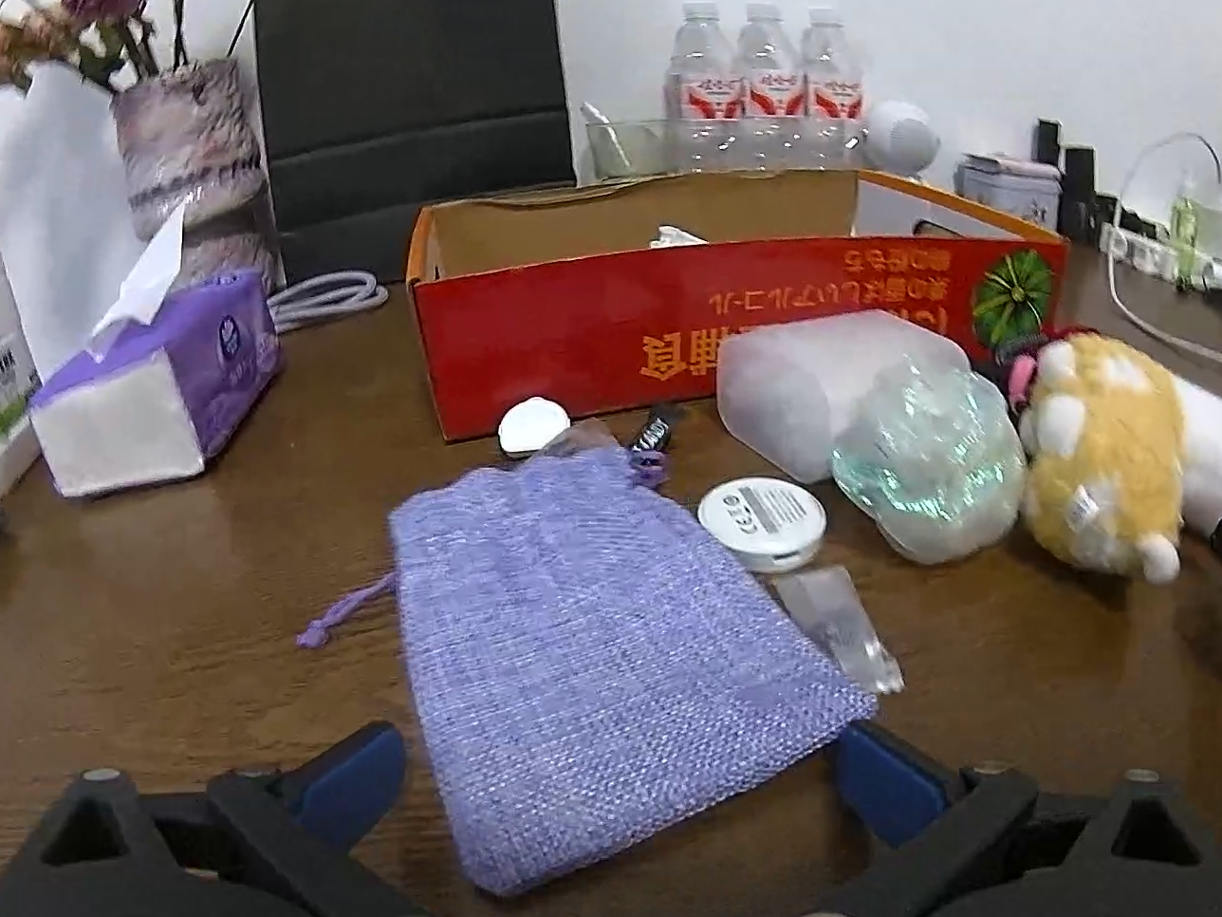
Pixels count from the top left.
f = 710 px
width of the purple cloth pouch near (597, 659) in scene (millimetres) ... 96
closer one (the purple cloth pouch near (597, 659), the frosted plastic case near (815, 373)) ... purple cloth pouch
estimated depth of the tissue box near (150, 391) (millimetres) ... 266
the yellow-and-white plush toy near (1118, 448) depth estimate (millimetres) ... 169
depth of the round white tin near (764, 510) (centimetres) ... 22
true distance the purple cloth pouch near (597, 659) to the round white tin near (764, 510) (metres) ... 0.08
